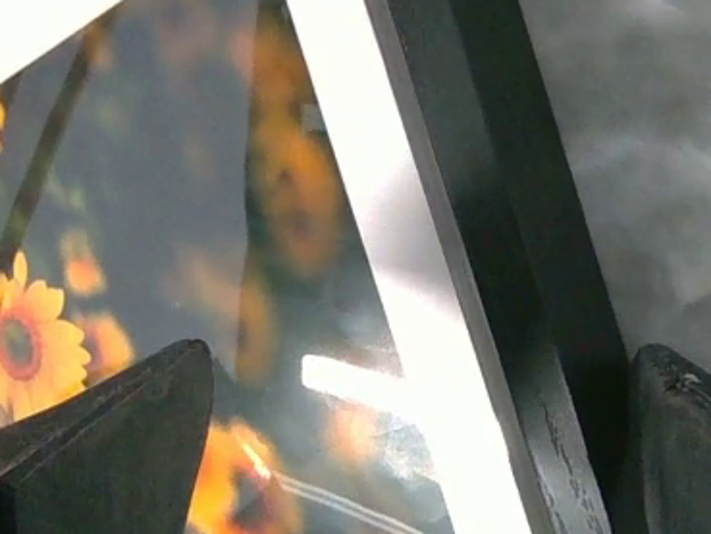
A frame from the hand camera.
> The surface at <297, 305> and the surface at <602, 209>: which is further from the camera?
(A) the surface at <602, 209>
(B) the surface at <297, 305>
(B)
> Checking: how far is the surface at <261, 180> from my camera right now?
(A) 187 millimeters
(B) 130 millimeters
(A)
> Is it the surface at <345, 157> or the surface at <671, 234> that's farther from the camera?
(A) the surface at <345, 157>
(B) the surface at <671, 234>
(A)
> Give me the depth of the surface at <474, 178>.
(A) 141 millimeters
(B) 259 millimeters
(A)
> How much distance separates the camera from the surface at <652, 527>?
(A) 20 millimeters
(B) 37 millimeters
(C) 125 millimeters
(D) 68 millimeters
(C)
